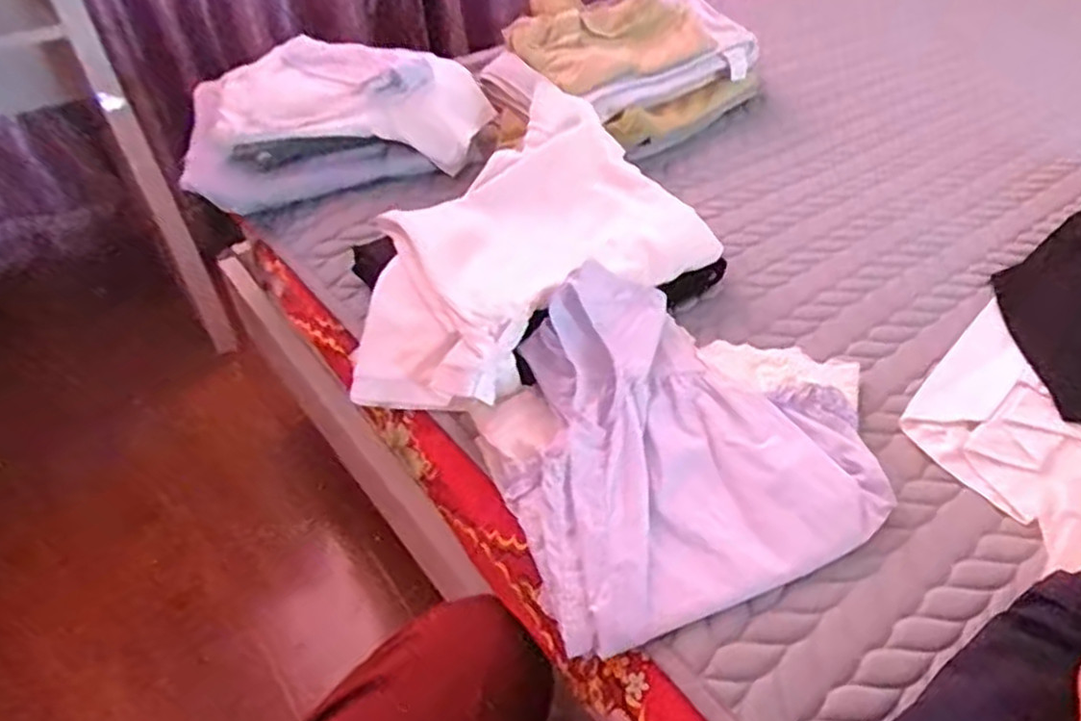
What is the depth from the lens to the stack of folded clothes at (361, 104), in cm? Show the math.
Edges: (180, 177), (495, 112)
Physical size parallel to the image plane ≈ 37.1 cm
Size in pixels = √((495 - 180)² + (177 - 112)²) = 322 px
Focal length ≈ 750 px
Distance = focal length × physical size / size in pixels = 750 × 37.1 / 322 = 86.4 cm
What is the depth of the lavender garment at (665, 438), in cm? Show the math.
Edges: (509, 509), (855, 364)
Physical size parallel to the image plane ≈ 27.6 cm
Size in pixels = √((855 - 509)² + (509 - 364)²) = 375 px
Distance = focal length × physical size / size in pixels = 750 × 27.6 / 375 = 55.2 cm
